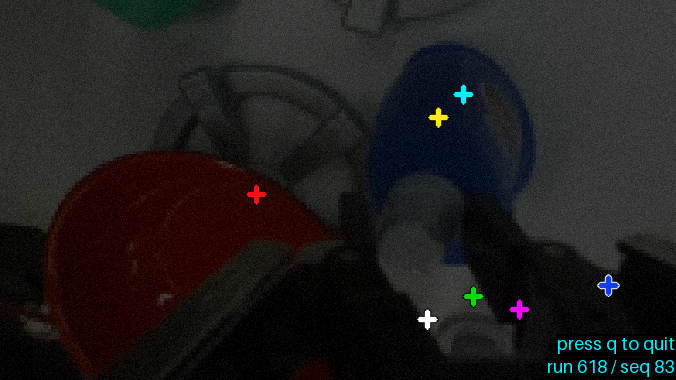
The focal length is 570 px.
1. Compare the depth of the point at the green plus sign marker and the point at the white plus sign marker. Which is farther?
The point at the green plus sign marker.
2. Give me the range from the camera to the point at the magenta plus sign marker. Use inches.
Roughly 4.2 in.
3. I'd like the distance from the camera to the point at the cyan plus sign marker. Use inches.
Roughly 7.9 in.
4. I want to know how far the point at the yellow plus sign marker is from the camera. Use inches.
Roughly 7.3 in.
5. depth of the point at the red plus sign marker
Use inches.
Roughly 11.0 in.
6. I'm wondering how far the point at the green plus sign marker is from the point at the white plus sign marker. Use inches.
Roughly 1.8 in.
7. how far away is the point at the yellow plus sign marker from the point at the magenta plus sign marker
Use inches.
Roughly 3.6 in.
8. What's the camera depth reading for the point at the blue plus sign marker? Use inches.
Roughly 4.6 in.
